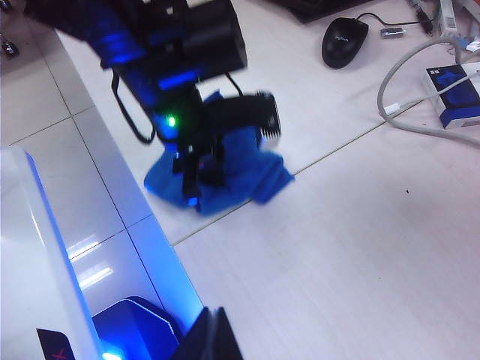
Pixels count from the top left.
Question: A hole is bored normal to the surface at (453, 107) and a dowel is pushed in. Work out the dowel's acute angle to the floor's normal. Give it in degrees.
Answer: 5 deg

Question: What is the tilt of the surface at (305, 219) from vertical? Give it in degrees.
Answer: 90 deg

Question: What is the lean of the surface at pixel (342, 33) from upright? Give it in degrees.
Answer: 80 deg

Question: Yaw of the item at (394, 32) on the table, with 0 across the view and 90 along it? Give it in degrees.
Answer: 3 deg

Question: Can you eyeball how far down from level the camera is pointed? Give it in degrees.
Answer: 62 deg

